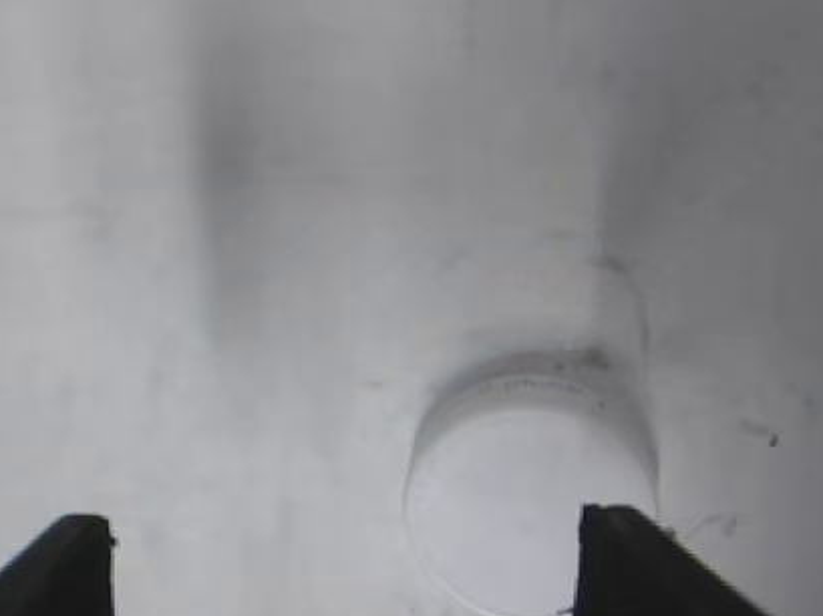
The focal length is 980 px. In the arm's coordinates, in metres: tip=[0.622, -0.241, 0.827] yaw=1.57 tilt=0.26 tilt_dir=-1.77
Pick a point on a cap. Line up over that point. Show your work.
Cap: at (530, 494)
Where the gripper would land: (404, 447)
Offset right in the picture ≈ 0.020 m
Offset up in the picture ≈ -0.004 m
Picture right, in the arm's axes = (cos(yaw), sin(yaw)) = (cos(1.57), sin(1.57)) = (0.001, 1.000)
Picture up, in the arm's axes = (-sin(yaw), cos(yaw)) = (-1.000, 0.001)
Move = offset right × picture right + offset up × picture up = 0.020 × (0.001, 1.000) + (-0.004) × (-1.000, 0.001) = (0.004, 0.020) m
Target = tip + move = (0.622, -0.241) + (0.004, 0.020) = (0.626, -0.221) m
Distance to move = √(0.004² + 0.020²) = 0.02040 m
Lined up to begin with (within 0.02 m)? 0.02040 ≥ 0.02, so no
